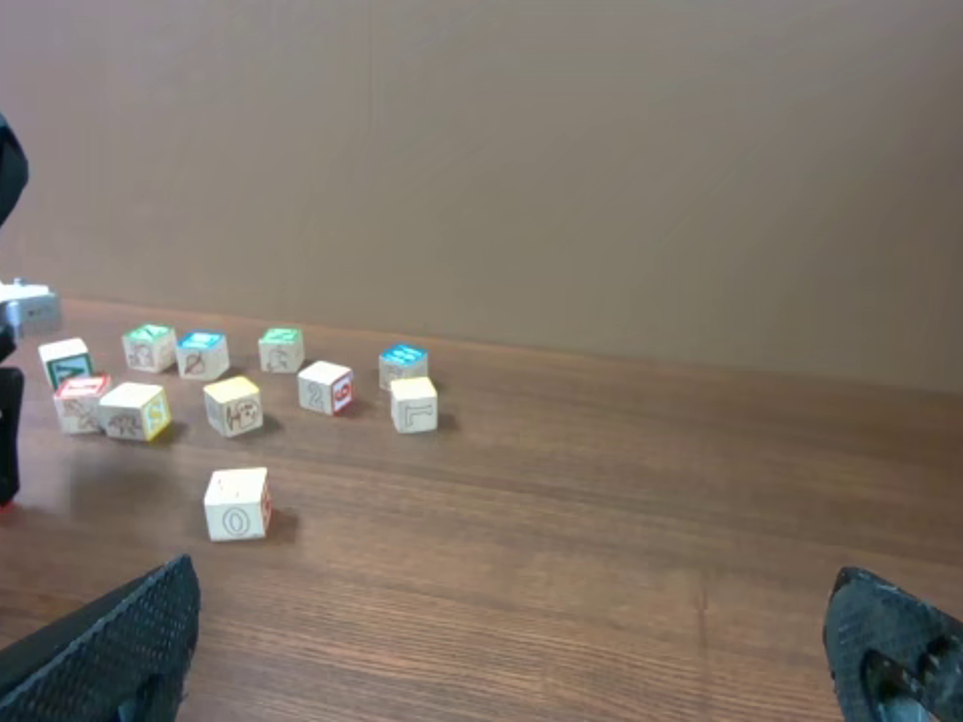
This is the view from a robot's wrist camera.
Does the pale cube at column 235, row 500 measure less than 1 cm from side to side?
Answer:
no
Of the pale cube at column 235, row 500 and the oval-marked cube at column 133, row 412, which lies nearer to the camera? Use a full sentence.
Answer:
For the pale cube at column 235, row 500 versus the oval-marked cube at column 133, row 412, closer to the camera is the pale cube.
